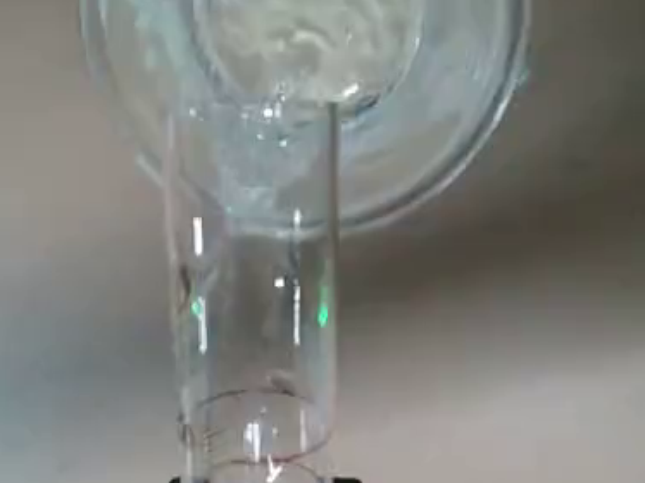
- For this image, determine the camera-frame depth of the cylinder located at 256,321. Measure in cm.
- approx. 13.3 cm
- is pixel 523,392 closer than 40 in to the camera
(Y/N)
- Y
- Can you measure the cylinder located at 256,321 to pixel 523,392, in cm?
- approx. 36.4 cm
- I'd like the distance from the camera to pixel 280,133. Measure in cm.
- approx. 12.8 cm
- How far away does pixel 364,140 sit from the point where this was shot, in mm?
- approx. 395 mm
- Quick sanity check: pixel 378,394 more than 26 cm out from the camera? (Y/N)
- Y
